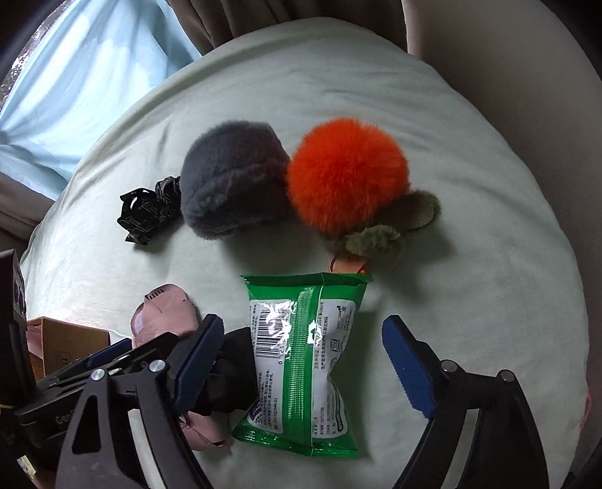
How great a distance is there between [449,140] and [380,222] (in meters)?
0.125

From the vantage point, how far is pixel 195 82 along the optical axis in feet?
0.988

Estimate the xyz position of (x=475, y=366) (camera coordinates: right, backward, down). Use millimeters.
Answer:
(106, -98, 67)

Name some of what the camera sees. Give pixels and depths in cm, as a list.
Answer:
- green wipes pack (301,357): 10.1 cm

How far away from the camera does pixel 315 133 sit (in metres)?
0.115

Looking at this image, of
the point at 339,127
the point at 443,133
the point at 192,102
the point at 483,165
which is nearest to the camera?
the point at 339,127

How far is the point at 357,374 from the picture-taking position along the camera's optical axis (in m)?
0.121

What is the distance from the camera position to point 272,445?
0.096 m

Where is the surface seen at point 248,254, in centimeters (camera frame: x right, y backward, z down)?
(-3.9, -16.9, -0.2)

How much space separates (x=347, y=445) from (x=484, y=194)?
188mm

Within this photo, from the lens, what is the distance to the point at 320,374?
9.5 centimetres

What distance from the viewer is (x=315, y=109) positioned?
0.201 m

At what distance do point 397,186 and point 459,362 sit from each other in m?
0.109

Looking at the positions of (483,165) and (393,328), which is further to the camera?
(483,165)

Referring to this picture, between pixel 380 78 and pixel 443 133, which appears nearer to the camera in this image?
pixel 443 133

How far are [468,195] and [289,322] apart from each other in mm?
151

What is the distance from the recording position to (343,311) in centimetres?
10.9

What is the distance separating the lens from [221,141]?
0.118 meters
